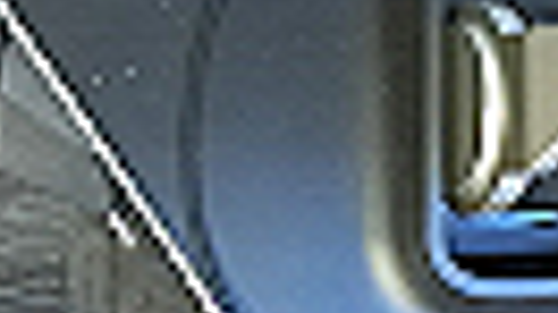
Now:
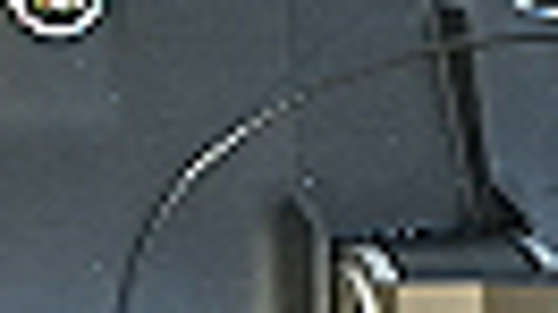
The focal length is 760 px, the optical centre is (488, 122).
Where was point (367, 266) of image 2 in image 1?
[492, 22]
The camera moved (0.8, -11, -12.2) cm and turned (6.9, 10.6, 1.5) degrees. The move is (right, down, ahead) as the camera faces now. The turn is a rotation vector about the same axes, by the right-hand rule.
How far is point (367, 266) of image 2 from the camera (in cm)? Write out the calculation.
Same point in image 1: (492, 22)
Lens distortion: small
Without the rotation = (492, 22) rotated by (-6.9, -10.6, -1.5) degrees = (349, 115)
Parallax in y = 115 - 266 = -151 px
Pixels from centre = 115 - 122 = -7 px
Depth = (focal length * move down - pixels from centre * move ahead) / parallax = (760 * (-11) - (-7) * (-12.2)) / (-151) = (-8360 - 85.4) / (-151) = -8445.4 / (-151) = 55.9 cm
